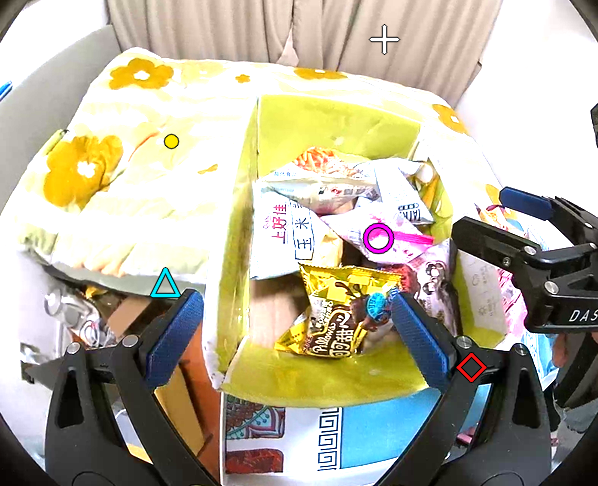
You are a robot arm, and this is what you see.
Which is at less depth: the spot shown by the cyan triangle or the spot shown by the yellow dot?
The spot shown by the cyan triangle.
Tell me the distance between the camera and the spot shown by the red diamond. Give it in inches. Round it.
2 inches.
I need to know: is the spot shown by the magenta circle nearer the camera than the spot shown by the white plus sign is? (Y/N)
Y.
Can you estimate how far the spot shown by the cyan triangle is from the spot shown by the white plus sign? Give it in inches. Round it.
65 inches.
